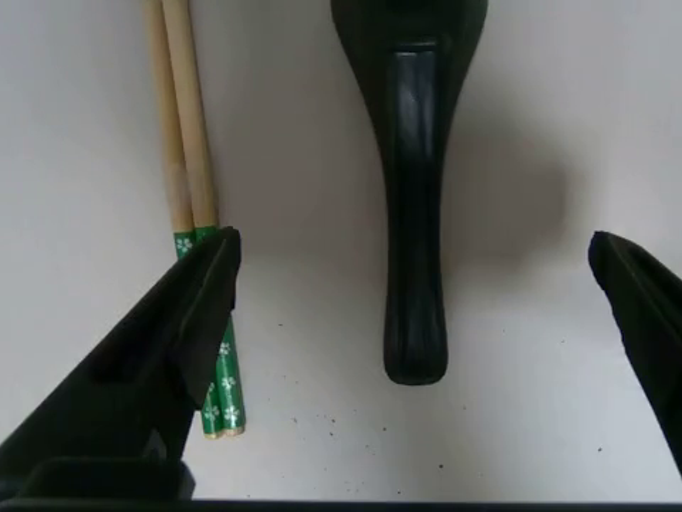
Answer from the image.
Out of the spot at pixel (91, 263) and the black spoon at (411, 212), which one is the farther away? The spot at pixel (91, 263), I'd say.
